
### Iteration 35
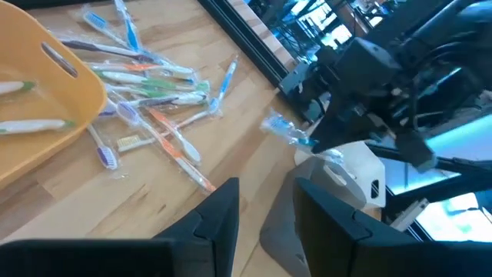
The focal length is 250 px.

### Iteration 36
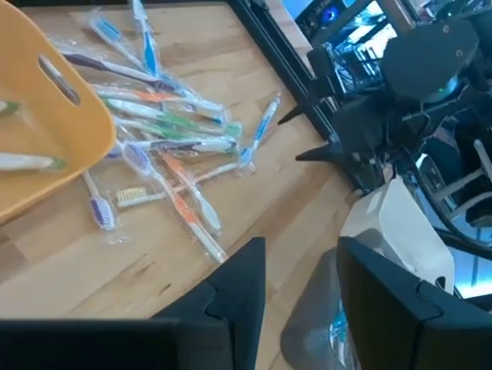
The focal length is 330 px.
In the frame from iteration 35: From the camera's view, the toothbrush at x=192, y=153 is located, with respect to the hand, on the left.
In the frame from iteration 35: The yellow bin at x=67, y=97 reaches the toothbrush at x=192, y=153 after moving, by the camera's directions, 120 millimeters right, 67 millimeters down and 95 millimeters forward.
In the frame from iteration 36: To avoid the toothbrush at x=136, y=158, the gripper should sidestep right.
